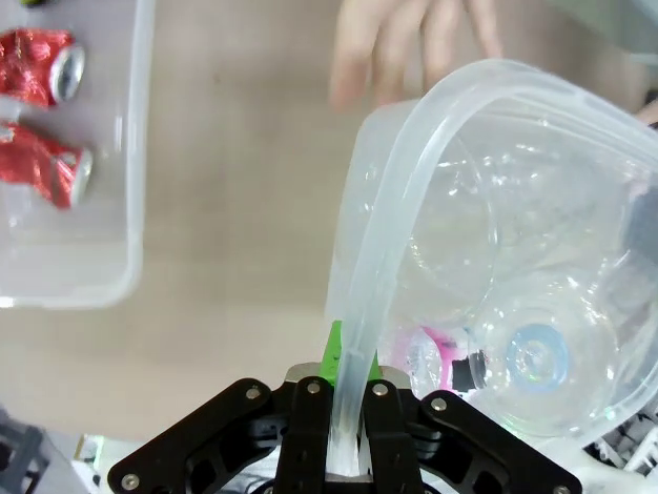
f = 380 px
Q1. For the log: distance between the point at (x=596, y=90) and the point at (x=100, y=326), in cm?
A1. 65.0 cm

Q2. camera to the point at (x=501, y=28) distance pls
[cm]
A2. 32.5 cm

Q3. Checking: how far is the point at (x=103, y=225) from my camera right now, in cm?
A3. 32.1 cm

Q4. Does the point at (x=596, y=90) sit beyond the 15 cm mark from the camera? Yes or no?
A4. yes

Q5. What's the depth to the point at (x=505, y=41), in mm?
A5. 331 mm

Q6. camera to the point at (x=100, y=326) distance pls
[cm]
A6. 35.3 cm

